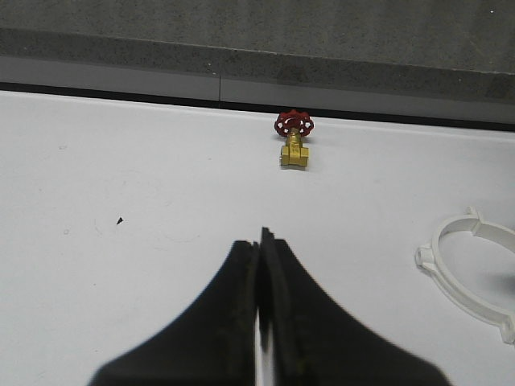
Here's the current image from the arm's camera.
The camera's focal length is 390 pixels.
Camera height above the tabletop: 12.9 in.
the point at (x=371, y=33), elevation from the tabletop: 3.8 in.
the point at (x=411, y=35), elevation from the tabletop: 3.8 in.
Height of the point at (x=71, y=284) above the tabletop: 0.0 in.
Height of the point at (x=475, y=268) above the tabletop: 0.0 in.
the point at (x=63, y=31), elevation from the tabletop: 3.8 in.
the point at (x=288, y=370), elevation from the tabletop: 10.4 in.
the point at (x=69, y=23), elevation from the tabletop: 3.8 in.
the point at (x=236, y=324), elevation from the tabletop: 10.1 in.
